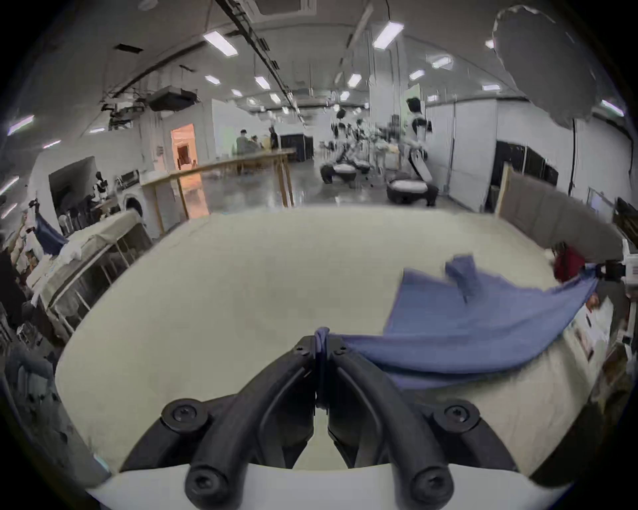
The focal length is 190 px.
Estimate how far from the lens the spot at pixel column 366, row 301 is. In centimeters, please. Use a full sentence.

From the viewpoint of this photo, the spot at pixel column 366, row 301 is 38.6 centimeters away.

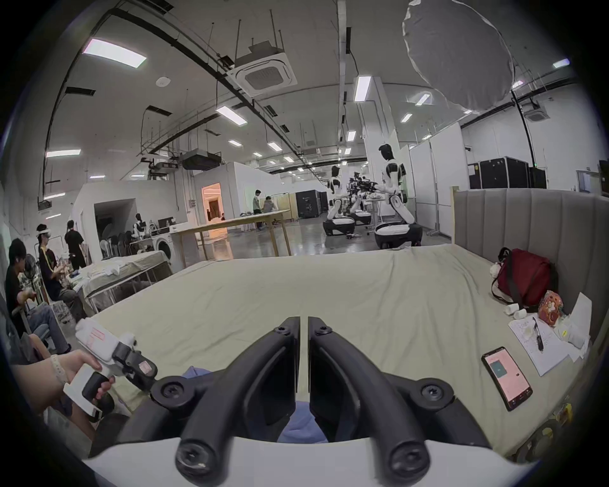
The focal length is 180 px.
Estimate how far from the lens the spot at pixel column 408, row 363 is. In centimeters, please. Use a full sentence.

From the viewpoint of this photo, the spot at pixel column 408, row 363 is 27.8 centimeters away.

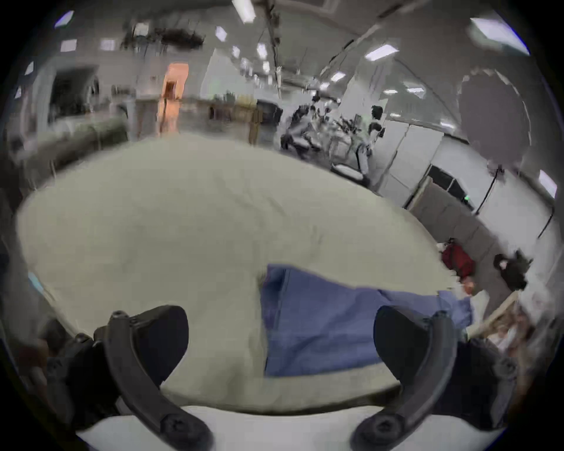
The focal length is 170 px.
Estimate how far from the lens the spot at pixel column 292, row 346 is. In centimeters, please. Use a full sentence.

From the viewpoint of this photo, the spot at pixel column 292, row 346 is 17.2 centimeters away.

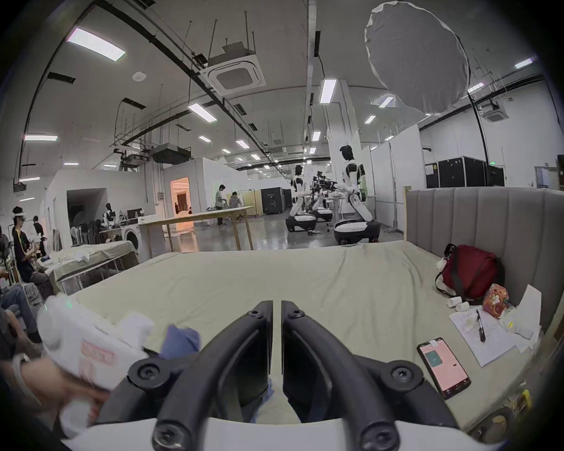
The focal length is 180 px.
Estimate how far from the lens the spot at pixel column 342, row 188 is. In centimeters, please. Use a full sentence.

From the viewpoint of this photo, the spot at pixel column 342, row 188 is 237.0 centimeters away.

